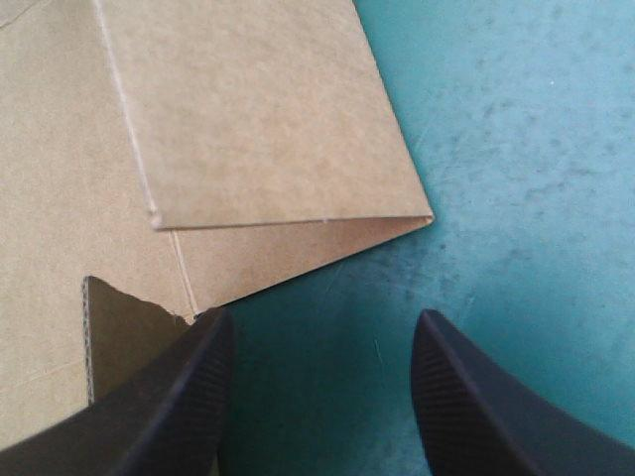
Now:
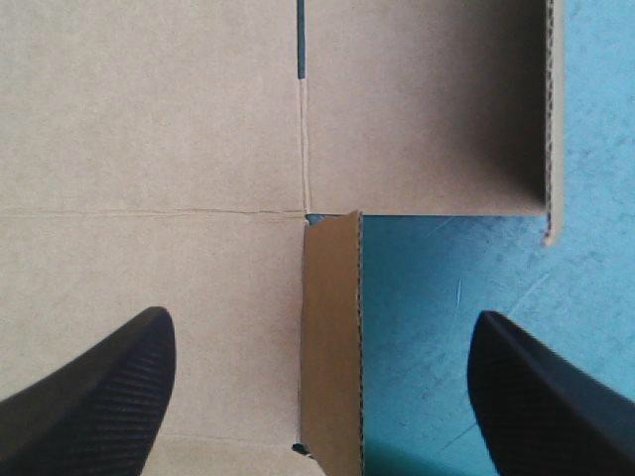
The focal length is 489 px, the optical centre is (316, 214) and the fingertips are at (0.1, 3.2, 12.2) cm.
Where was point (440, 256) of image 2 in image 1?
[345, 315]
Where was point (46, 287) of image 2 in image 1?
out of view
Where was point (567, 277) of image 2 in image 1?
[496, 293]
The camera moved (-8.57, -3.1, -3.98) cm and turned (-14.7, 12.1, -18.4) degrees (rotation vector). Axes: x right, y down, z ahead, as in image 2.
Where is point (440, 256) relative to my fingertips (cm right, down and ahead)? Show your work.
In image 1: (345, 315)
Lens distortion: small
Corrected for the turn = (345, 315) rotated by (14.7, -12.1, 18.4) degrees = (229, 178)
Shift in x = 229 - 440 = -211 px
Pixels from centre = 229 - 316 = -87 px
Depth = (focal length * move right - pixels from centre * move ahead) / shift = (489 * (-8.57) - (-87) * (-3.98)) / (-211) = (-4190.73 - 346.26) / (-211) = -4536.99 / (-211) = 21.5 cm
Right of the camera = (x - centre x) * depth / focal length = (440 - 316) * 21.5 / 489 = 5.5 cm
Down from the camera = (y - centre y) * depth / focal length = (256 - 214) * 21.5 / 489 = 1.8 cm
From the fingertips = (right, down, depth) - fingertips = (5.5, 1.8, 21.5) - (0.1, 3.2, 12.2) = (5.4, -1.4, 9.3) cm
If I closed now, would that point be between the fingertips? no
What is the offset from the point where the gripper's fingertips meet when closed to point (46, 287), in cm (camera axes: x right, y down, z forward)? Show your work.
In image 1: out of view, so can't triangulate
Depth by eye ~ 24.4 cm
Right of the camera ~ -13.3 cm
Down from the camera ~ 3.6 cm
From the fingertips = (right, down, depth) - fingertips = (-13.3, 3.6, 24.4) - (0.1, 3.2, 12.2) = (-13.4, 0.4, 12.2) cm
If I closed now, would that point be between the fingertips? no
